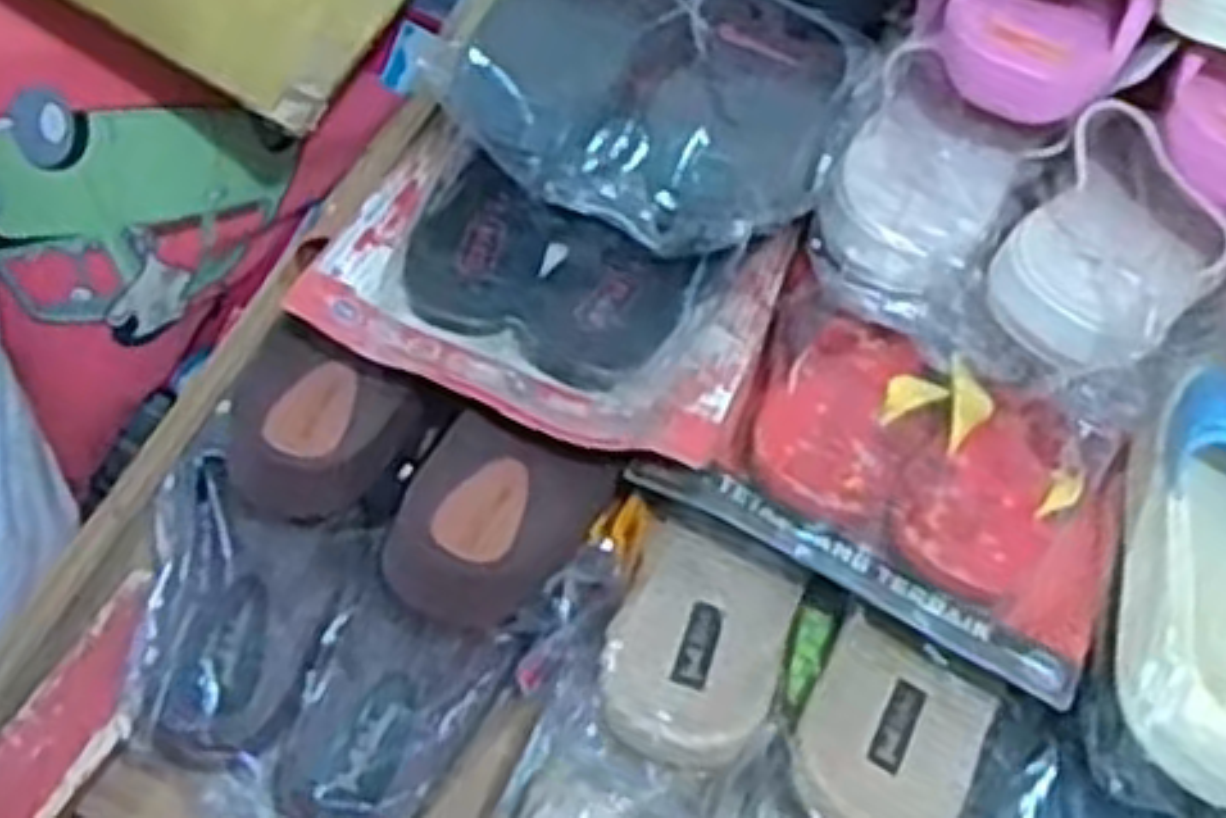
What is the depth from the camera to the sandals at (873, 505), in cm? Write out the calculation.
Edges: (632, 466), (1070, 704)
Physical size parallel to the image plane ≈ 23.0 cm
Size in the image = √((1070 − 632)² + (704 − 466)²) = 498 px
Focal length ≈ 1490 px
Depth = focal length × physical size ÷ size in the image = 1490 × 23.0 ÷ 498 = 68.8 cm
